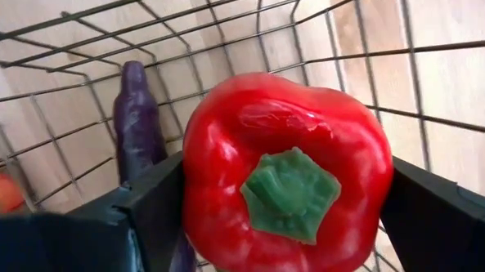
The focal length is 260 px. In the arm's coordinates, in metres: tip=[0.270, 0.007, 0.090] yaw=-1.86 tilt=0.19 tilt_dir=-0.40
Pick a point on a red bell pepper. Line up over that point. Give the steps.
Red bell pepper: at (286, 148)
Where the gripper would land: (280, 169)
Error right in the picture ≈ -0.002 m
Error up in the picture ≈ 0.016 m
Picture right, in the arm's axes = (cos(yaw), sin(yaw)) = (cos(-1.86), sin(-1.86)) = (-0.285, -0.958)
Picture up, in the arm's axes = (-sin(yaw), cos(yaw)) = (0.958, -0.285)
Move = error right · picture right + error up · picture up = -0.002 · (-0.285, -0.958) + 0.016 · (0.958, -0.285) = (0.016, -0.003) m
Target = tip + move = (0.270, 0.007) + (0.016, -0.003) = (0.286, 0.004) m
Distance to move = √(0.016² + (-0.003)²) = 0.016 m
Lined up before the move (within 0.02 m)? 0.016 < 0.02, so yes
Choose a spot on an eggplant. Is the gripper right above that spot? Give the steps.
Eggplant: at (141, 149)
Where the gripper would land: (280, 169)
Error right in the picture ≈ -0.082 m
Error up in the picture ≈ -0.007 m (measured parallel to the ground, though from here the point appears above the landing spot)
Picture right, in the arm's axes = (cos(yaw), sin(yaw)) = (cos(-1.86), sin(-1.86)) = (-0.285, -0.958)
Picture up, in the arm's axes = (-sin(yaw), cos(yaw)) = (0.958, -0.285)
Move = error right · picture right + error up · picture up = -0.082 · (-0.285, -0.958) + (-0.007) · (0.958, -0.285) = (0.017, 0.081) m
Target = tip + move = (0.270, 0.007) + (0.017, 0.081) = (0.287, 0.088) m
Distance to move = √(0.017² + 0.081²) = 0.083 m
Lined up (within 0.02 m)? 0.083 ≥ 0.02, so no
